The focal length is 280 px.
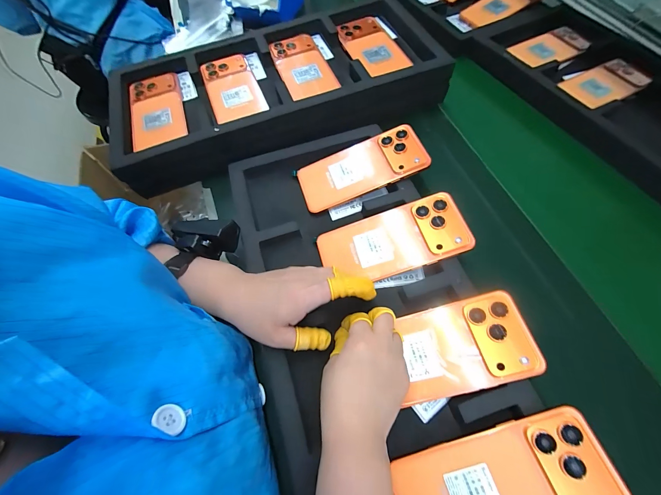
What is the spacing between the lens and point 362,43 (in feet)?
1.53

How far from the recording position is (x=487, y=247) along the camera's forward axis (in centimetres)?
35.8

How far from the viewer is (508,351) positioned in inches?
9.91

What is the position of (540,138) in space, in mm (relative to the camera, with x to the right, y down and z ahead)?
(363, -189, 490)

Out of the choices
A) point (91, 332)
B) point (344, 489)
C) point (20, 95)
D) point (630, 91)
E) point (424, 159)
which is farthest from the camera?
point (20, 95)

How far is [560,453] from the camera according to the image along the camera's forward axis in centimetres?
21.7

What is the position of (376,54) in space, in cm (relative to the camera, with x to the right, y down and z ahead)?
(7.3, -30.3, 44.4)

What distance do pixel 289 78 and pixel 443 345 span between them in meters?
0.43

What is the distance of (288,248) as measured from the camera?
0.35 metres

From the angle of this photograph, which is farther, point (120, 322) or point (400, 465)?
point (400, 465)

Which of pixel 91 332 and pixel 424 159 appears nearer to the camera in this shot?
pixel 91 332

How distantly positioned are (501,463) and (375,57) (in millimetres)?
523

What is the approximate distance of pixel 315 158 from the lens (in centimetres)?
39.1

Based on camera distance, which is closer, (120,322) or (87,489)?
(87,489)

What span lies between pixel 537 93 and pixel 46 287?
0.65 m

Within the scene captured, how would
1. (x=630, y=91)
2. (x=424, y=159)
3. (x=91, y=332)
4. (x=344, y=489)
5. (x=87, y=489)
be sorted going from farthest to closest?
(x=630, y=91)
(x=424, y=159)
(x=344, y=489)
(x=91, y=332)
(x=87, y=489)

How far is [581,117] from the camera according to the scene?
16.71 inches

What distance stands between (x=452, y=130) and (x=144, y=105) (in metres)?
0.47

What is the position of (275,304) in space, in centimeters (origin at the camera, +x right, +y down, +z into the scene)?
(-4.9, 5.1, 25.0)

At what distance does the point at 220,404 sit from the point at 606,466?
285 millimetres

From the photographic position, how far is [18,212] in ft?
0.53

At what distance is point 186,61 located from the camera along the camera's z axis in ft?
1.47

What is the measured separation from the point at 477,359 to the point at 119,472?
26.6cm
